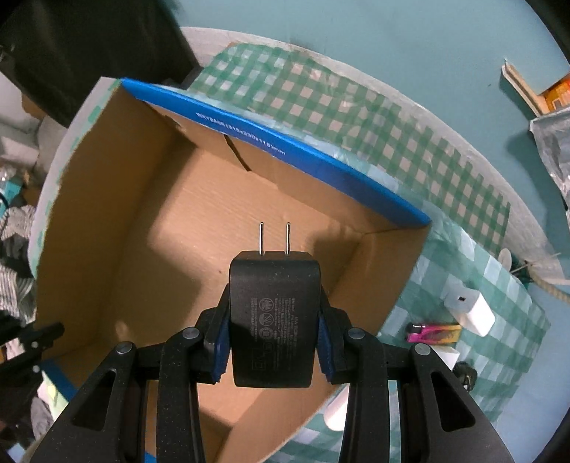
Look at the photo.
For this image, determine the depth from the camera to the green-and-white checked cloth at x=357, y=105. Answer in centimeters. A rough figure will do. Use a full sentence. In this image, the depth of the green-and-white checked cloth at x=357, y=105 is roughly 55 centimetres.
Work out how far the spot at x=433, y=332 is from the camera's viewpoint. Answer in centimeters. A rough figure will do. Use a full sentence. From the viewpoint of this photo, the spot at x=433, y=332 is 19 centimetres away.
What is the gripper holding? a black plug adapter
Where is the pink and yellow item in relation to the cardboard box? The pink and yellow item is on the checked cloth, to the right of the cardboard box.
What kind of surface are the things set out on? a table with a checked cloth
